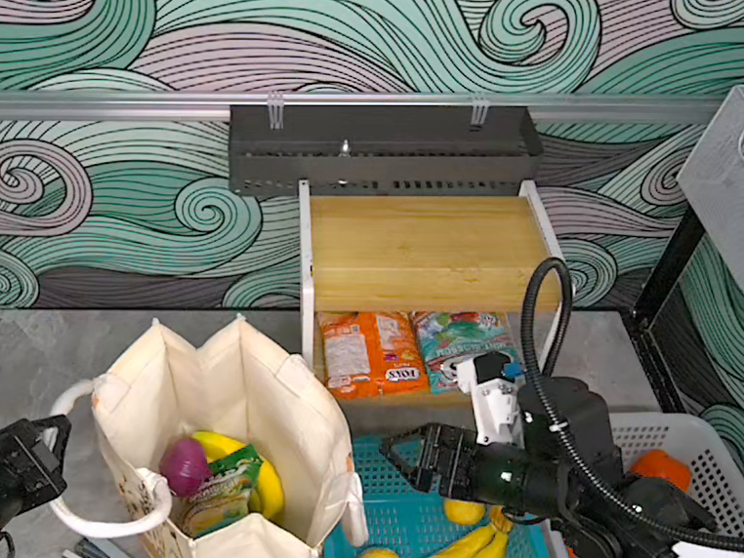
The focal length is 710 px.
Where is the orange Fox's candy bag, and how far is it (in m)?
(367, 354), 0.930 m
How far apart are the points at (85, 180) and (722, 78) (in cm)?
91.2
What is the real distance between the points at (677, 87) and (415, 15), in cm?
38.3
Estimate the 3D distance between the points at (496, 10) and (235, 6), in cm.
32.7
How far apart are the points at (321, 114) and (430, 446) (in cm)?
51.5
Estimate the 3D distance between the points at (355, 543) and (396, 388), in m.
0.236
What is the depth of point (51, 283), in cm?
122.8
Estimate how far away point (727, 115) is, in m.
0.922
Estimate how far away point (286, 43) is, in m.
0.901
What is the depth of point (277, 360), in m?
0.800
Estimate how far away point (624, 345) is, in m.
1.193
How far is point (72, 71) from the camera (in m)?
0.953
